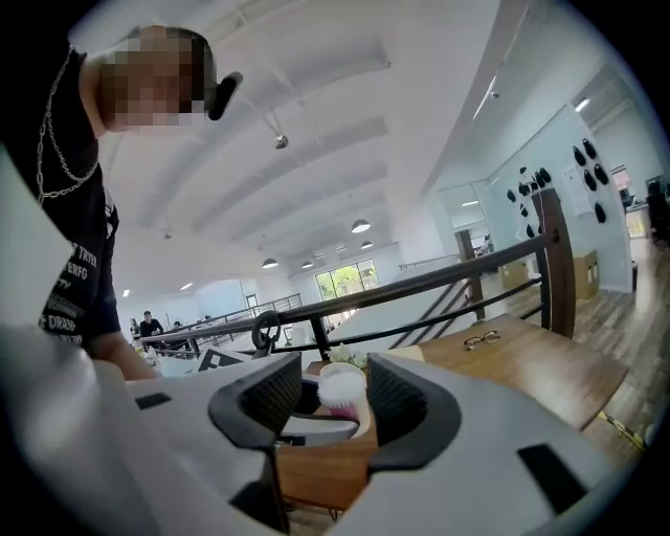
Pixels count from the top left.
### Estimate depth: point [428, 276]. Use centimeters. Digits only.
67.1

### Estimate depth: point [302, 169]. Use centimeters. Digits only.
304.0

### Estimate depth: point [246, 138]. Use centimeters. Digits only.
194.8

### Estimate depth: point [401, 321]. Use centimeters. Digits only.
202.8

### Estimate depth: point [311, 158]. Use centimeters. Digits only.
285.0

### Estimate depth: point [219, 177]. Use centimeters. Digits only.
251.1

